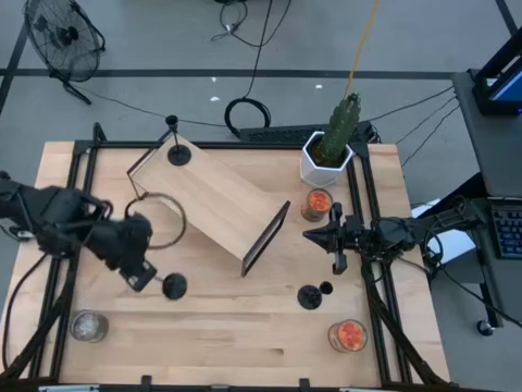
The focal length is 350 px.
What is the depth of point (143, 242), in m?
0.582
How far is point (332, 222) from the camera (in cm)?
86.6
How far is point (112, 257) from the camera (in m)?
0.638
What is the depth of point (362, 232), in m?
0.853
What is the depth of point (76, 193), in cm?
55.8
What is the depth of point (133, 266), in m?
0.641
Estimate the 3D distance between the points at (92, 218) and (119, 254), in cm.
7.3
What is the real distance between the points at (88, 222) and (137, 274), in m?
0.137
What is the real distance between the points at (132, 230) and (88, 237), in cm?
6.9
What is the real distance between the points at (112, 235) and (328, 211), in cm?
62.0
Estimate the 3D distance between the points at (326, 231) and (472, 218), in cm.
36.7
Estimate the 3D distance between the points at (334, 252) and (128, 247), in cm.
53.5
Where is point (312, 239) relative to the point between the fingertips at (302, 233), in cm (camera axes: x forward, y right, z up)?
-0.7, 2.3, -1.3
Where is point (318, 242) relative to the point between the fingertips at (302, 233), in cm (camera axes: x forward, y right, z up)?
-0.3, 3.8, -2.2
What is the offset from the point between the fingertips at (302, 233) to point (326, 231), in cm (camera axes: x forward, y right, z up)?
-1.1, 5.7, 0.7
